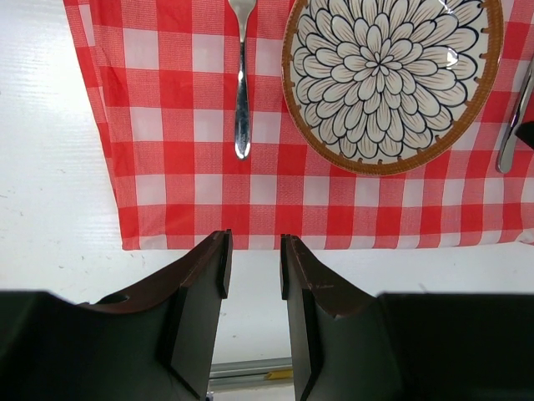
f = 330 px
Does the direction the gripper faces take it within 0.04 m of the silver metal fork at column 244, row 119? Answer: no
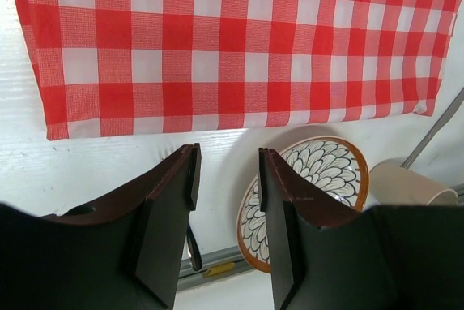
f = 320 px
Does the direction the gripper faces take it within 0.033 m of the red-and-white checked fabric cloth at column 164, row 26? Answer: no
